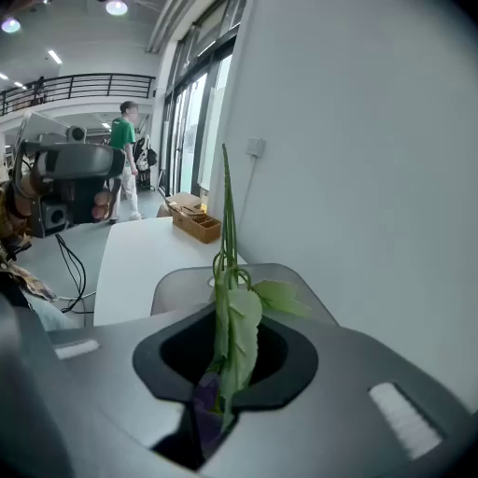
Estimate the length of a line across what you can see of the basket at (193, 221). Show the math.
Actual span: about 14.1 cm
Edge pixels: (186, 232), (200, 210)
Span in pixels = sqrt((200 - 186)^2 + (232 - 210)^2) = 26 px
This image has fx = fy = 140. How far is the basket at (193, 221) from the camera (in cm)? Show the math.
Depth = focal length * actual span / span in pixels = 140 * 14.1 / 26 = 75.9 cm
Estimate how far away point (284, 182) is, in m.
0.564
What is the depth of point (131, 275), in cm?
45.1
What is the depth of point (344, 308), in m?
0.421
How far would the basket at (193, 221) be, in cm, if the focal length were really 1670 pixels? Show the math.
Depth = focal length * actual span / span in pixels = 1670 * 14.1 / 26 = 905.7 cm
